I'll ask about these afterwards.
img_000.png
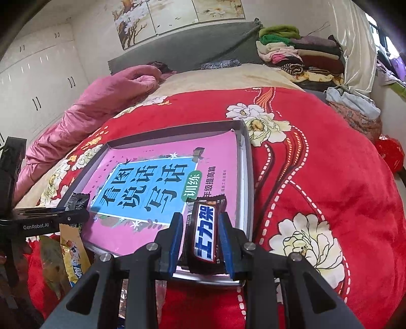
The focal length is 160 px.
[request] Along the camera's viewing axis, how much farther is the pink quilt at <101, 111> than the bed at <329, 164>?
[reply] 47.2 cm
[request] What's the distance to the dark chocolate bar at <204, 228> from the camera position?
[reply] 12.2 cm
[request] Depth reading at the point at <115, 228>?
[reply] 16.7 cm
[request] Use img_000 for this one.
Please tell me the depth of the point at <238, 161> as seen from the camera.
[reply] 19.9 cm
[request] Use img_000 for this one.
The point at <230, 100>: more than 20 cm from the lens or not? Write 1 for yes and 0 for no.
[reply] 1
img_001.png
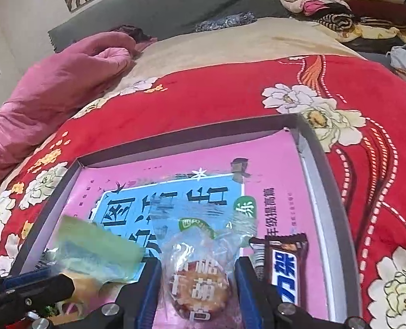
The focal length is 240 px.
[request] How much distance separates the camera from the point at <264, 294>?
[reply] 8.2 cm
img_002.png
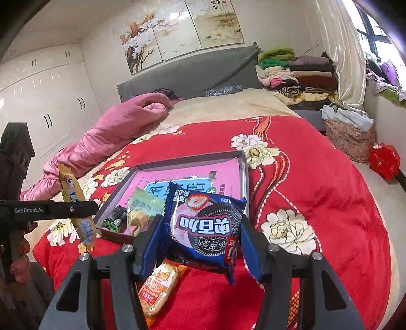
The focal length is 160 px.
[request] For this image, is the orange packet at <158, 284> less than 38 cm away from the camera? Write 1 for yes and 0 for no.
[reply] 1
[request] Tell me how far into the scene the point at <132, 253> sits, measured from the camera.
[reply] 7.2 cm
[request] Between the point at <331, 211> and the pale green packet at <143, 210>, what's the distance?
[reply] 33.3 cm
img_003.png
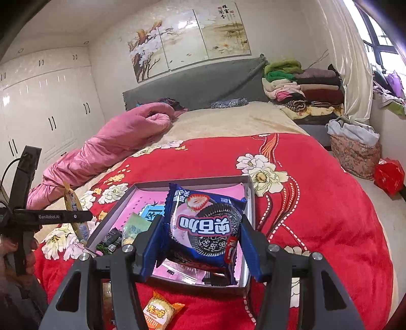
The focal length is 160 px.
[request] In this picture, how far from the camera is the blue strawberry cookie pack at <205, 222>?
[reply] 9.9 cm
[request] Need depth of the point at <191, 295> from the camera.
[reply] 16.1 cm
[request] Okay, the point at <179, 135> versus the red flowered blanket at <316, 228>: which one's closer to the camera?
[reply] the red flowered blanket at <316, 228>
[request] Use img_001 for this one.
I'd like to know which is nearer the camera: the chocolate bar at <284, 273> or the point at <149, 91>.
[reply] the chocolate bar at <284, 273>
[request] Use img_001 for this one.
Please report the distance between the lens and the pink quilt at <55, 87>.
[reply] 63.1 cm
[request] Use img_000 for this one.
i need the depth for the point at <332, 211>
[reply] 12.3 cm
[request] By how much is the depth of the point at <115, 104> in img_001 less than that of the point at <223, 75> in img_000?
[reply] 32.6 cm
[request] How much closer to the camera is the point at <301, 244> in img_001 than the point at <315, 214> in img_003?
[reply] 5.9 cm
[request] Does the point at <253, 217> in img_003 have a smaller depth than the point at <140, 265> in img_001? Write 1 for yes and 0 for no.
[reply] 0
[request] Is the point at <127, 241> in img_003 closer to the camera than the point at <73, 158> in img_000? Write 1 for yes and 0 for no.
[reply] 1
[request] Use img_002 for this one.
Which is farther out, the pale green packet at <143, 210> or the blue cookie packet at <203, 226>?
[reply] the pale green packet
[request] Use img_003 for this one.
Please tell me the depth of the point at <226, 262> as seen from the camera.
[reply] 8.8 cm
